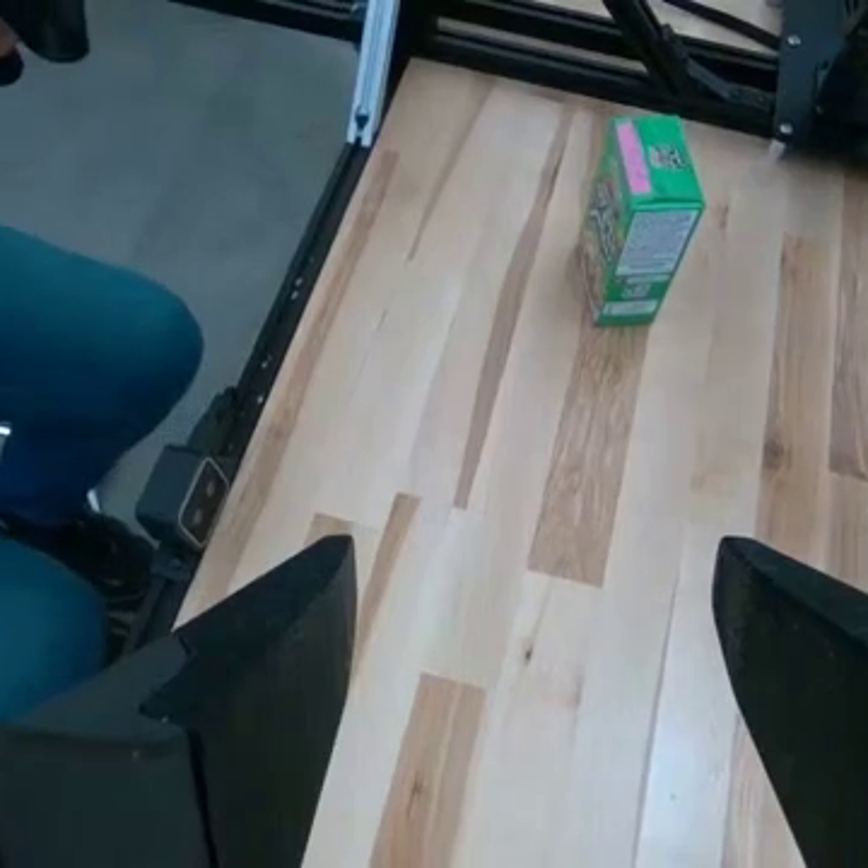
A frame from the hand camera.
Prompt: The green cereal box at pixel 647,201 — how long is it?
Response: 13.3 centimetres.

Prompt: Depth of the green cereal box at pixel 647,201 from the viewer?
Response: 44.2 centimetres.

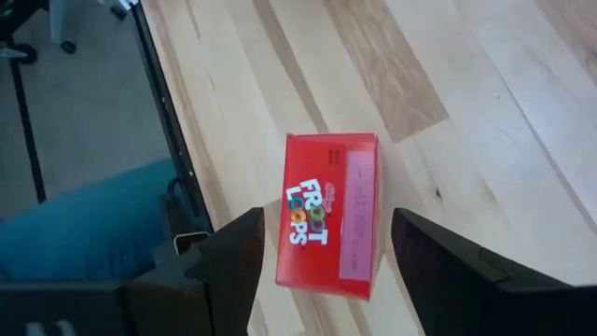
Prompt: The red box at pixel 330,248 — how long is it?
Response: 6.9 centimetres.

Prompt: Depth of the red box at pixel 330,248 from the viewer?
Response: 13.1 centimetres.

